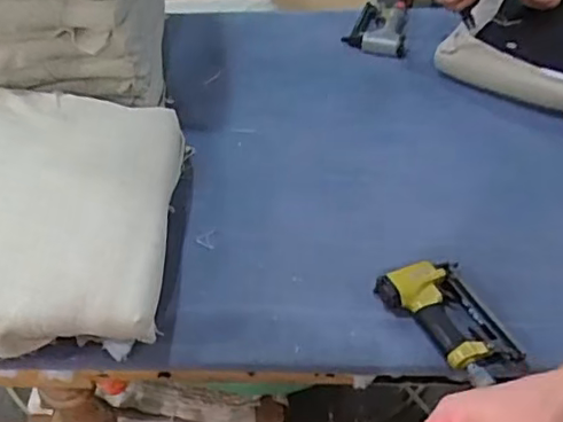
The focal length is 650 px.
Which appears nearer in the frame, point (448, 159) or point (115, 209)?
point (115, 209)

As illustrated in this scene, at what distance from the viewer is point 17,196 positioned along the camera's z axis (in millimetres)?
990

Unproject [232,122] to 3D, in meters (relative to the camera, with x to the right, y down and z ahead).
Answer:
(-0.107, -0.191, 1.384)

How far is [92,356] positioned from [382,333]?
451 mm

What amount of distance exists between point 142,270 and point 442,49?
883mm

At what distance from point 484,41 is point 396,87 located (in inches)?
9.07

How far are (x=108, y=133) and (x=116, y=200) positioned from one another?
15.4 centimetres

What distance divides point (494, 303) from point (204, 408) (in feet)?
2.71

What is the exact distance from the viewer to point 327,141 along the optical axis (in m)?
1.34

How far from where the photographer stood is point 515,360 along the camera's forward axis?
3.243ft

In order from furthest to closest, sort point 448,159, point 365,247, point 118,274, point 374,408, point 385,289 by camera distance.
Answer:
point 374,408, point 448,159, point 365,247, point 385,289, point 118,274

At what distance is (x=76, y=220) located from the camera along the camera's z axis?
3.219 feet

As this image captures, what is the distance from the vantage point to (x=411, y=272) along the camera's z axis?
105.7cm

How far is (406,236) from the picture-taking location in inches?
47.44

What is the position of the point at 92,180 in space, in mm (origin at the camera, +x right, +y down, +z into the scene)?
(-316, -50, 1052)

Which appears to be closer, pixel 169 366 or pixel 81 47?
pixel 169 366

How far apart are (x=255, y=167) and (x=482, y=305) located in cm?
48.6

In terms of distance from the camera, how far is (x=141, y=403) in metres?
1.58

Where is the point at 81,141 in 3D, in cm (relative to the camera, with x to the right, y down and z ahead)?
(-34.8, -12.1, 109.5)

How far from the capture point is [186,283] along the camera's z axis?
3.597 ft

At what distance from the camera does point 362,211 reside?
123.6cm

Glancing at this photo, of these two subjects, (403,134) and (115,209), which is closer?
(115,209)

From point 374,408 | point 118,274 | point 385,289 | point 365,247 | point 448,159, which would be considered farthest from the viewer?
point 374,408
